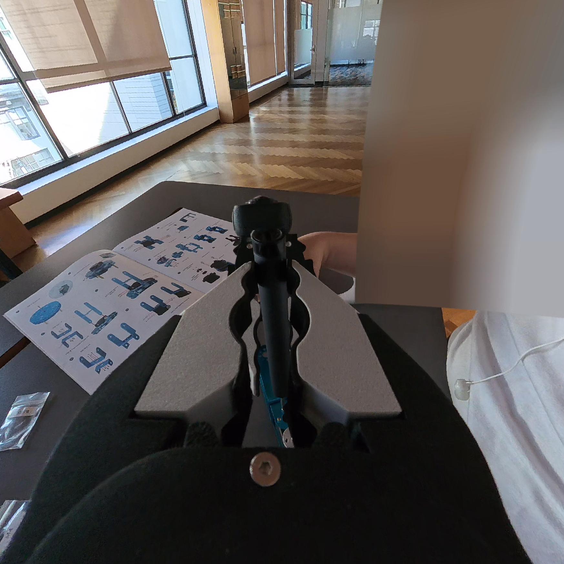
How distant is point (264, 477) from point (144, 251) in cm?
56.6

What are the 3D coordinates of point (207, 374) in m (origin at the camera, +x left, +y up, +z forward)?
(0.021, -0.026, 0.072)

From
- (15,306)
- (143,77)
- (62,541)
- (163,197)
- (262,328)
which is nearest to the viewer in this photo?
(62,541)

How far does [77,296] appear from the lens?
434 millimetres

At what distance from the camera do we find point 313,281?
11.4 centimetres

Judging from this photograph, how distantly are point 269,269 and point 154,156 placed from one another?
16.996 feet

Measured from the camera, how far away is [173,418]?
6.1cm

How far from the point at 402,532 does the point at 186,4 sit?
7088 mm

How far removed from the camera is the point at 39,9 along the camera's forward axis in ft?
8.86

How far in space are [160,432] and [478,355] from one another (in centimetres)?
31.9

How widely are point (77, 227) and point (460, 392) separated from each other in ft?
11.19

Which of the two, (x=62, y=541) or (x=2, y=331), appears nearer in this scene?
(x=62, y=541)

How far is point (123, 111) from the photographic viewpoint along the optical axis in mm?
3878

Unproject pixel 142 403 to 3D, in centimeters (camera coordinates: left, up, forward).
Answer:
(3.5, -3.1, 6.4)

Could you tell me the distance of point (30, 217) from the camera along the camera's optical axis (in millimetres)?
2664

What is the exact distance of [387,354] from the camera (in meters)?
0.08

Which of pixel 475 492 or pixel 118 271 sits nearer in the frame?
pixel 475 492

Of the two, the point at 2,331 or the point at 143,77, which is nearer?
the point at 2,331

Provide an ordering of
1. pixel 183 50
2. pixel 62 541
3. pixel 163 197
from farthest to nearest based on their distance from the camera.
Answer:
pixel 183 50, pixel 163 197, pixel 62 541

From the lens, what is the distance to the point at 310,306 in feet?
0.33

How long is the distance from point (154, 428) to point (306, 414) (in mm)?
41

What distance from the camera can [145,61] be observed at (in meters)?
3.98

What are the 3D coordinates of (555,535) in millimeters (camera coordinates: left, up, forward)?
(-205, -191, 197)
